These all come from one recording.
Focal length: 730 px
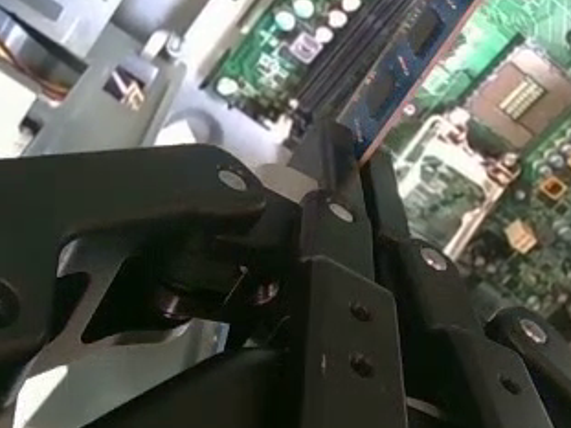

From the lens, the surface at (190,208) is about 9.8 centimetres away.
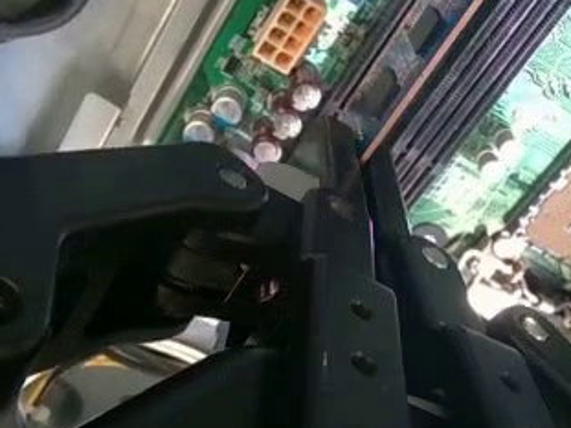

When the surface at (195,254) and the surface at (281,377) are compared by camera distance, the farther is the surface at (195,254).
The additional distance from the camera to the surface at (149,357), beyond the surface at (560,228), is 3.4 centimetres.
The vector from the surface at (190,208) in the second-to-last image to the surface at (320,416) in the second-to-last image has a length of 3.8 centimetres.
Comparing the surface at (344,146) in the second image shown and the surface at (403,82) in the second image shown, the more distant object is the surface at (403,82) in the second image shown.
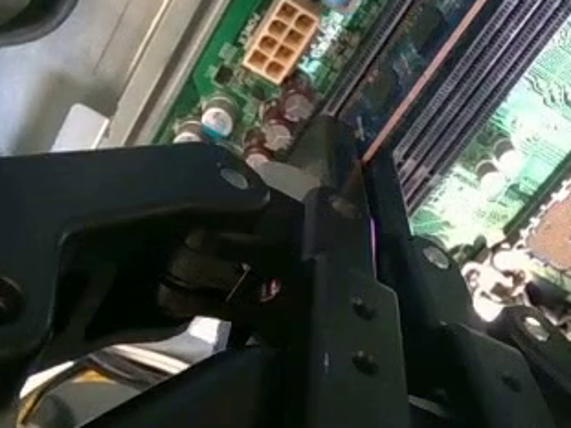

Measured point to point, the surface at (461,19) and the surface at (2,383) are 12.8 centimetres apart.
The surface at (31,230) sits 8.1 centimetres from the camera.
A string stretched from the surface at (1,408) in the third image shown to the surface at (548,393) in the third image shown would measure 7.4 centimetres.
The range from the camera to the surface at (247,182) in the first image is 11.4 centimetres.
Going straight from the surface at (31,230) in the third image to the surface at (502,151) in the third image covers 13.6 centimetres.
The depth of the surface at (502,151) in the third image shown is 18.6 centimetres.
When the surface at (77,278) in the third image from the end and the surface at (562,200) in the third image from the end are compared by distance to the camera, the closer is the surface at (77,278) in the third image from the end.
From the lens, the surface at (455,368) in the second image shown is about 9.3 centimetres away.
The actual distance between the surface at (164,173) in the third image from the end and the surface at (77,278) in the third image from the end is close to 1.9 centimetres.
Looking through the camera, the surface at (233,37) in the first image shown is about 33.2 centimetres away.
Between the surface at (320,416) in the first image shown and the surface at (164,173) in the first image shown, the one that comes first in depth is the surface at (320,416) in the first image shown.
